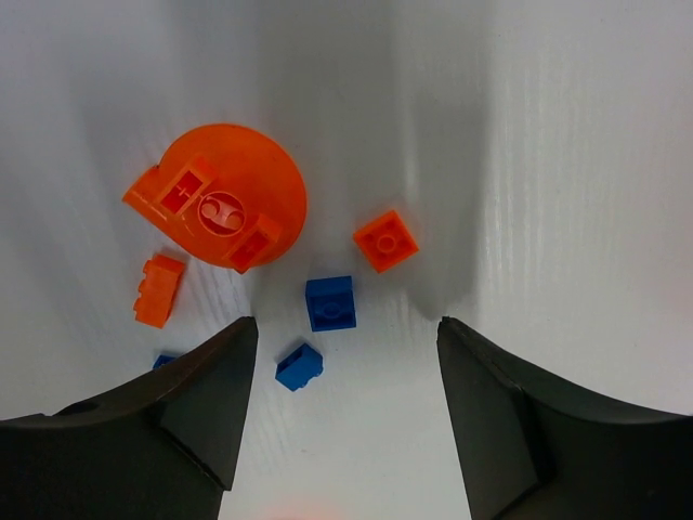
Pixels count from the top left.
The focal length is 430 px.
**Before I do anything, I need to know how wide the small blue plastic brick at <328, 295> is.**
1.5 centimetres.

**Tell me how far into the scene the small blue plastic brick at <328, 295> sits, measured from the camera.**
14.2 centimetres.

